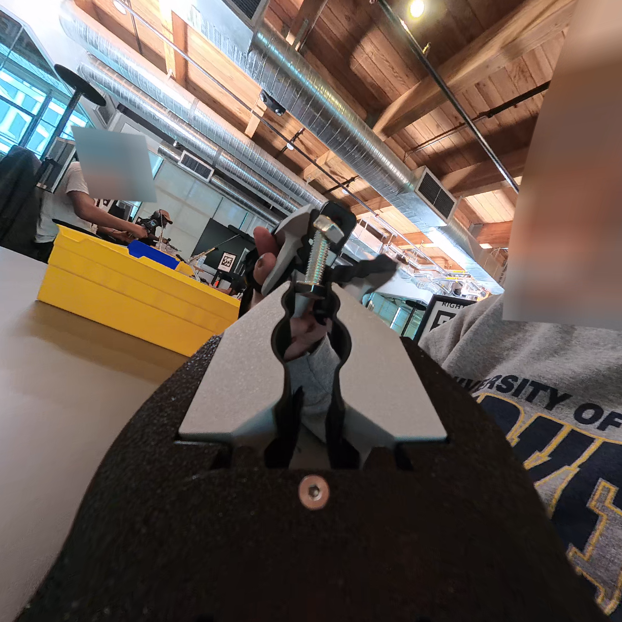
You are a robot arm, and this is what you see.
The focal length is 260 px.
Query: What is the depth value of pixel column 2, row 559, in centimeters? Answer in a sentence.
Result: In this image, the depth of pixel column 2, row 559 is roughly 9.8 centimeters.
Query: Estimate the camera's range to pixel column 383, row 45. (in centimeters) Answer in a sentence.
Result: The range from the camera to pixel column 383, row 45 is 251.3 centimeters.
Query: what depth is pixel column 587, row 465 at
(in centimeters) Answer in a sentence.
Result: Along the camera's viewing axis, pixel column 587, row 465 is 20.4 centimeters out.
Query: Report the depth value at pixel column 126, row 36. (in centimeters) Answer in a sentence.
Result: From the viewpoint of this photo, pixel column 126, row 36 is 395.6 centimeters away.
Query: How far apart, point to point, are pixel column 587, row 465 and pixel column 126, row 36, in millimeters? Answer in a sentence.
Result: The estimated distance from pixel column 126, row 36 to pixel column 587, row 465 is 6445 millimeters.
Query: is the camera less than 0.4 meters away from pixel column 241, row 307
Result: Yep.
